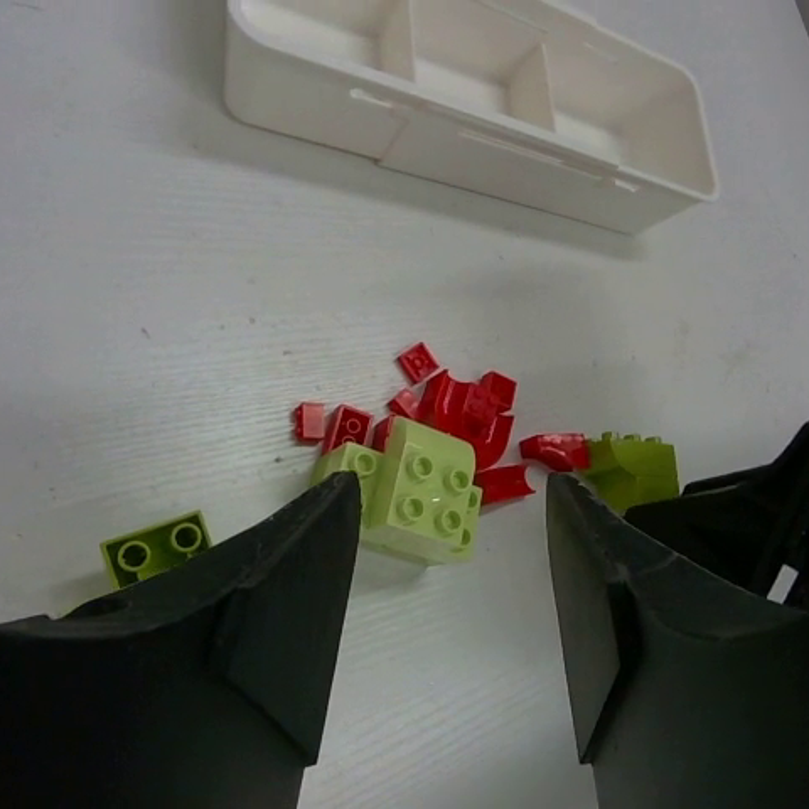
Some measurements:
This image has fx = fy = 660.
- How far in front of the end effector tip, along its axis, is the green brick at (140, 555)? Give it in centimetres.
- 1.6 centimeters.
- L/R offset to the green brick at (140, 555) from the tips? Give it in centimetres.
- That's 10.5 centimeters left.
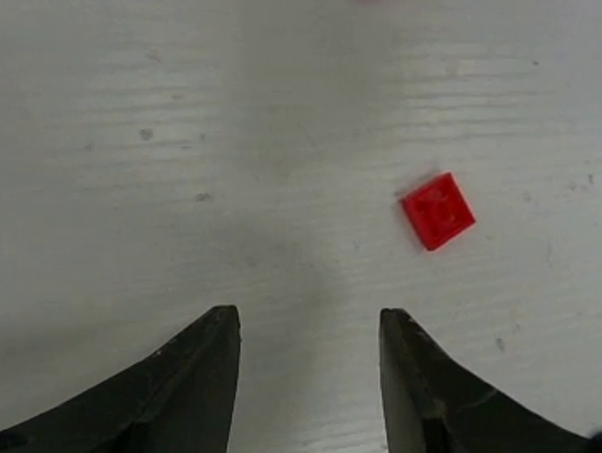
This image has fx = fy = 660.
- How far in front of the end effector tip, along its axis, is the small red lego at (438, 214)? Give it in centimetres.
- 3.9 centimeters.
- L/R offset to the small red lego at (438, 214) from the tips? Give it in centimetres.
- That's 3.2 centimeters right.
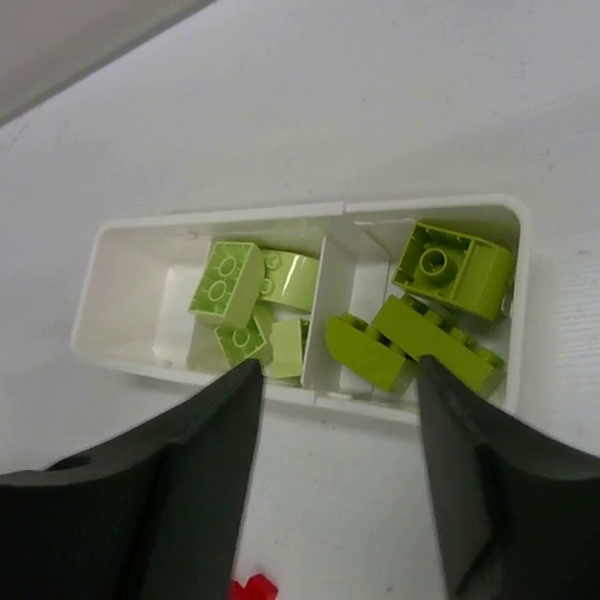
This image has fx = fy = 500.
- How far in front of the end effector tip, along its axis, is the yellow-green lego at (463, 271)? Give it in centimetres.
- 6.9 centimeters.
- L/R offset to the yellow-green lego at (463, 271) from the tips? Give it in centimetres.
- That's 5.3 centimeters right.
